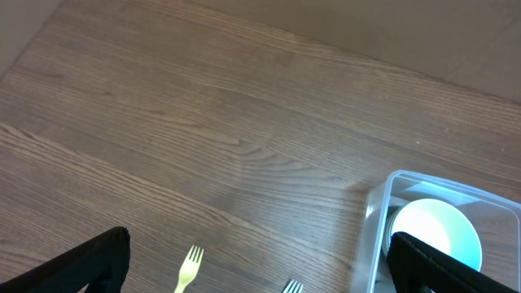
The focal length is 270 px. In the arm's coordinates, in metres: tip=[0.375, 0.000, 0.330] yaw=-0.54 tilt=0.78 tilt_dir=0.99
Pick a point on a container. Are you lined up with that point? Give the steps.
Container: at (492, 212)
Going straight down, the gripper lands at: (252, 237)
Gap right in the image: about 0.332 m
Gap up in the image: about 0.034 m
Image right, in the arm's axes = (cos(yaw), sin(yaw)) = (cos(-0.54), sin(-0.54)) = (0.858, -0.514)
Image up, in the arm's axes = (-sin(yaw), cos(yaw)) = (0.514, 0.858)
Move = gap right * image right + gap up * image up = 0.332 * (0.858, -0.514) + 0.034 * (0.514, 0.858) = (0.302, -0.141) m
New position = tip + move = (0.375, 0.000) + (0.302, -0.141) = (0.677, -0.141) m
Length of the move = sqrt(0.302^2 + (-0.141)^2) = 0.333 m
Lined up (within 0.02 m)? 0.333 >= 0.02, so no
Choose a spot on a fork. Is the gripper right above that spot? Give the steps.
Fork: at (189, 269)
Going straight down, the gripper lands at: (252, 237)
Gap right in the image: about -0.095 m
Gap up in the image: about -0.046 m
Image right, in the arm's axes = (cos(yaw), sin(yaw)) = (cos(-0.54), sin(-0.54)) = (0.858, -0.514)
Image up, in the arm's axes = (-sin(yaw), cos(yaw)) = (0.514, 0.858)
Move = gap right * image right + gap up * image up = -0.095 * (0.858, -0.514) + (-0.046) * (0.514, 0.858) = (-0.105, 0.009) m
New position = tip + move = (0.375, 0.000) + (-0.105, 0.009) = (0.270, 0.009) m
Length of the move = sqrt((-0.105)^2 + 0.009^2) = 0.105 m
Lined up (within 0.02 m)? 0.105 >= 0.02, so no
